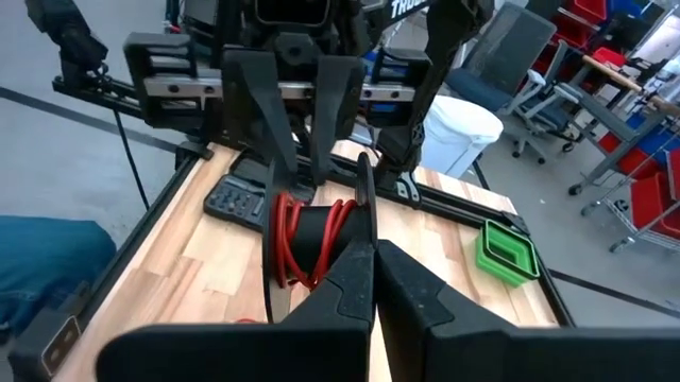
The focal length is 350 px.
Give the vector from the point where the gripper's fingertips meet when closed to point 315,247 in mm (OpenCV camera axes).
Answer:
(-20, 1, 12)

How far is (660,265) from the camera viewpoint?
273.0 centimetres

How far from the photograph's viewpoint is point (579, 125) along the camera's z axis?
355.8 cm

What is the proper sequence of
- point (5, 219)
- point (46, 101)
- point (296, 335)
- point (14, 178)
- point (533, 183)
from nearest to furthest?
1. point (296, 335)
2. point (5, 219)
3. point (14, 178)
4. point (46, 101)
5. point (533, 183)

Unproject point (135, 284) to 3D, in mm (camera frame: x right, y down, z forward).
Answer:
(-251, 112, 415)

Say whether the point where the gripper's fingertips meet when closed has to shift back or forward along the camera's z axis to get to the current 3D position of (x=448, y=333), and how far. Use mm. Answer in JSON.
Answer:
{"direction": "back", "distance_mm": 55}

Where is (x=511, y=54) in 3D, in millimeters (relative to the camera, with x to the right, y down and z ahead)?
(1358, -1106, 2730)

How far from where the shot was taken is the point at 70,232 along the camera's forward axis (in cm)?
52.5

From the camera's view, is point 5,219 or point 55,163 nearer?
point 5,219

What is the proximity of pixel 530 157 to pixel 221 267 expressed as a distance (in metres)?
3.695

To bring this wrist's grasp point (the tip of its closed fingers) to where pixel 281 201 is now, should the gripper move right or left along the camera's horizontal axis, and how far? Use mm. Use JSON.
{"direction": "left", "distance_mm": 32}

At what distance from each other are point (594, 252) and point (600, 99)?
1788mm

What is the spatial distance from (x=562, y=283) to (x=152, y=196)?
233.6 centimetres

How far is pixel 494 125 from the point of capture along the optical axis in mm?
1870

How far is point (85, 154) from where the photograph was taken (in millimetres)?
1531

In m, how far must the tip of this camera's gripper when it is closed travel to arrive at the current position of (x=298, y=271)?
0.028

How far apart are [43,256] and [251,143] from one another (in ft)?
1.600

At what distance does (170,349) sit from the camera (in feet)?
0.114

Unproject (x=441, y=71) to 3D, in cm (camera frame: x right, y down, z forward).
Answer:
(15.5, -18.8, 53.2)

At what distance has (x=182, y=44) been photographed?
0.190m

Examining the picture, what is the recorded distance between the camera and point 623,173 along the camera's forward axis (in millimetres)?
2869

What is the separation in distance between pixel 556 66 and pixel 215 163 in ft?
11.348

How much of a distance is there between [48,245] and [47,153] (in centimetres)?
129.2

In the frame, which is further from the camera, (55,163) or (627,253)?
(627,253)

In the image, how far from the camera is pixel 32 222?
0.524 meters

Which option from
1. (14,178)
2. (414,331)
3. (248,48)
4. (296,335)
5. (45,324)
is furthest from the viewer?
(14,178)
